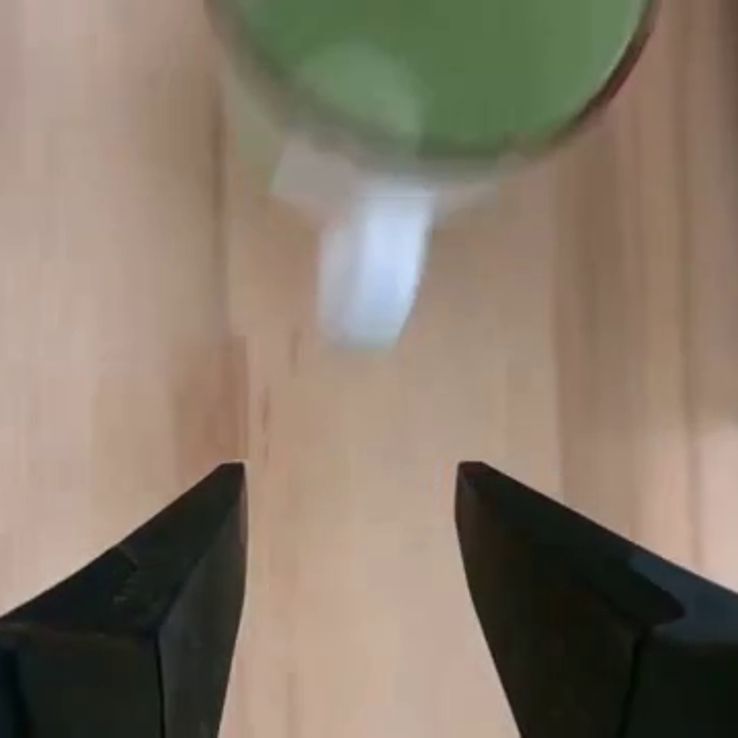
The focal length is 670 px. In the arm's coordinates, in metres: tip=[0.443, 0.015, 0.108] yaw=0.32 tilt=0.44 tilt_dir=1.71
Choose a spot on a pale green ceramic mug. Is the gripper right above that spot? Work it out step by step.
Pale green ceramic mug: pixel (398, 93)
Where the gripper would land: (299, 452)
Offset right in the picture ≈ 0.009 m
Offset up in the picture ≈ 0.072 m
Picture right, in the arm's axes = (cos(yaw), sin(yaw)) = (cos(0.32), sin(0.32)) = (0.949, 0.315)
Picture up, in the arm's axes = (-sin(yaw), cos(yaw)) = (-0.315, 0.949)
Move = offset right * picture right + offset up * picture up = 0.009 * (0.949, 0.315) + 0.072 * (-0.315, 0.949) = (-0.014, 0.071) m
Target = tip + move = (0.443, 0.015) + (-0.014, 0.071) = (0.429, 0.086) m
Distance to move = sqrt((-0.014)^2 + 0.071^2) = 0.072 m
Lined up (within 0.02 m)? 0.072 >= 0.02, so no
